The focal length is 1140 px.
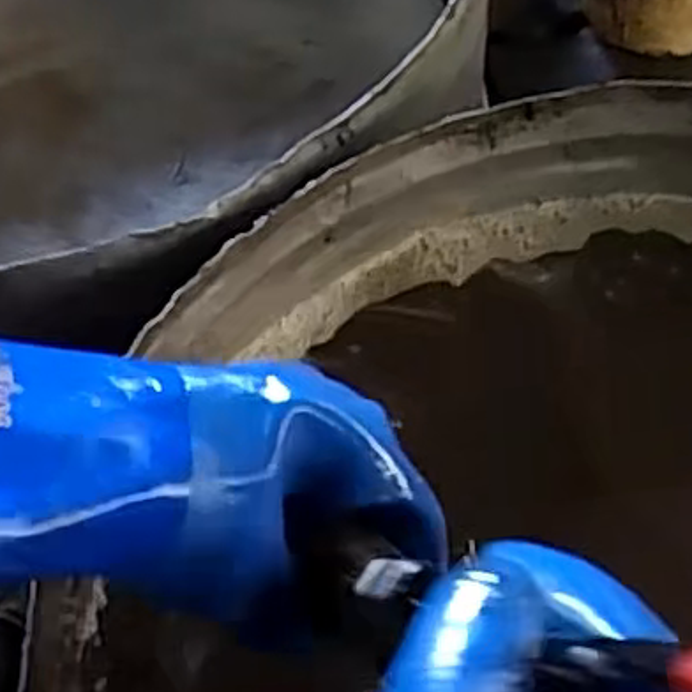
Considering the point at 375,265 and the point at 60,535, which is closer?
the point at 60,535

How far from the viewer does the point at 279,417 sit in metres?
0.381

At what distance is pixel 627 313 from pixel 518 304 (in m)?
0.058

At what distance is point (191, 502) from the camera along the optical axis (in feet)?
1.199

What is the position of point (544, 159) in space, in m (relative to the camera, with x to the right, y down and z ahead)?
(0.106, -0.100, 0.605)

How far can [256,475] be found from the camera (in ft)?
1.230

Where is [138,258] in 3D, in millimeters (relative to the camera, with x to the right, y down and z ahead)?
(-98, -42, 543)

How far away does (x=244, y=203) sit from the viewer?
54.5cm

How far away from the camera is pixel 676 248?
62.0 centimetres

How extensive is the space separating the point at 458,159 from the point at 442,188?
0.063 feet

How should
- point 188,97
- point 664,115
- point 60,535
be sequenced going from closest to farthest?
1. point 60,535
2. point 664,115
3. point 188,97

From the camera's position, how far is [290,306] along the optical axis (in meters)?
0.595

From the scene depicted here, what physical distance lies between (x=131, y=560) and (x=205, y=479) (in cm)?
3.4

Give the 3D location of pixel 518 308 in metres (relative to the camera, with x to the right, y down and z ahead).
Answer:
(0.092, -0.021, 0.608)

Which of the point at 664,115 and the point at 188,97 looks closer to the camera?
the point at 664,115

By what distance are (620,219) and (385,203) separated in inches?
5.52

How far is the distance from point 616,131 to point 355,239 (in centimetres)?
15.0

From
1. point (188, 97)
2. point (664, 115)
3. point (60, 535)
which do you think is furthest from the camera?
point (188, 97)

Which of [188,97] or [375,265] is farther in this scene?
[188,97]

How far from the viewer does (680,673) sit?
0.231 meters

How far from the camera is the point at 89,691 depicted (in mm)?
504

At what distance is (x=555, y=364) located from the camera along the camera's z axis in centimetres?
59.3

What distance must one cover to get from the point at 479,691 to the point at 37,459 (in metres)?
0.150
